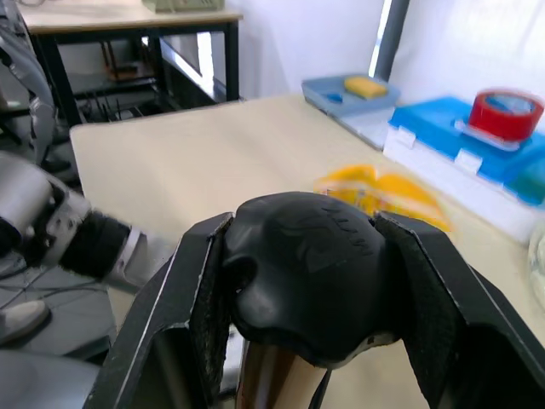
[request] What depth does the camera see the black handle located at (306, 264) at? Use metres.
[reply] 0.07 m
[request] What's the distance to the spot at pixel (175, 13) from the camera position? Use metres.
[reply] 1.31 m
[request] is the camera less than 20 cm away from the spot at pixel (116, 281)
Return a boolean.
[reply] false
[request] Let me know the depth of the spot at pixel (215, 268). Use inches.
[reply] 3 in
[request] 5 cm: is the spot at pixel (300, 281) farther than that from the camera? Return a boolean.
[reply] true
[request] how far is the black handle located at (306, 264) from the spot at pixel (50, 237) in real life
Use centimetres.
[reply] 27 cm
